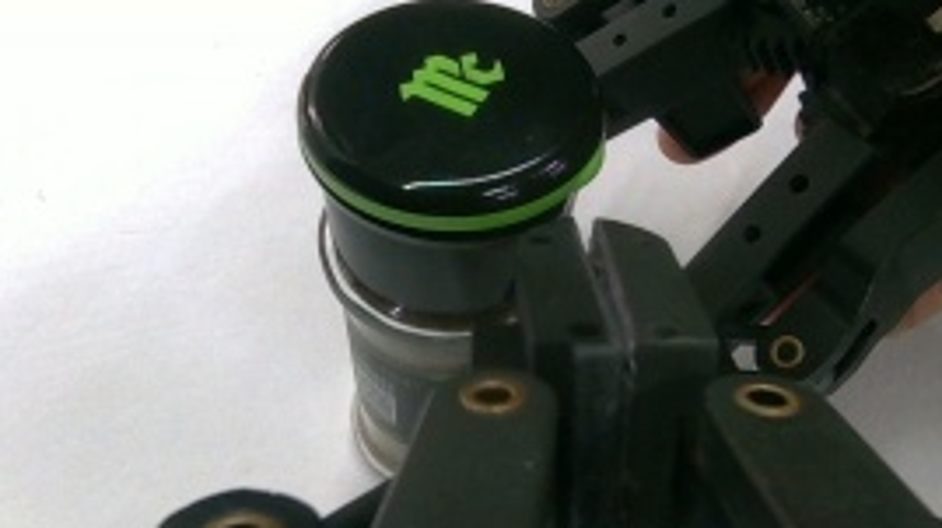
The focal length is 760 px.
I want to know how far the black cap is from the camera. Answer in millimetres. 98mm
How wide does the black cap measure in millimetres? 39mm
